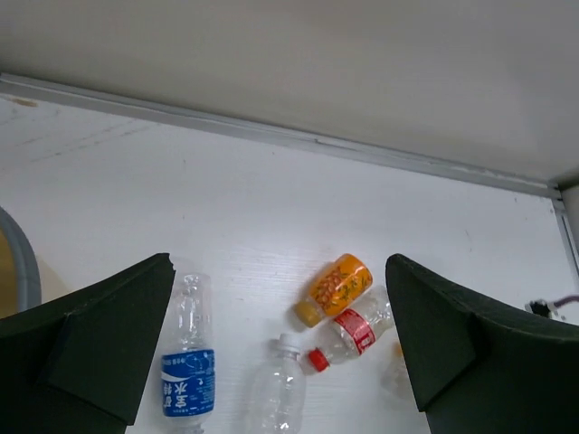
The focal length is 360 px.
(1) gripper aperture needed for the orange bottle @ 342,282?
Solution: Approx. 56 mm.
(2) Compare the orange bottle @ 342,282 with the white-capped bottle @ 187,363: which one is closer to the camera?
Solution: The white-capped bottle.
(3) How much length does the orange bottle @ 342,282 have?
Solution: Approx. 121 mm.
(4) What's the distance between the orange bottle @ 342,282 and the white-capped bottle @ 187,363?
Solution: Approx. 228 mm.
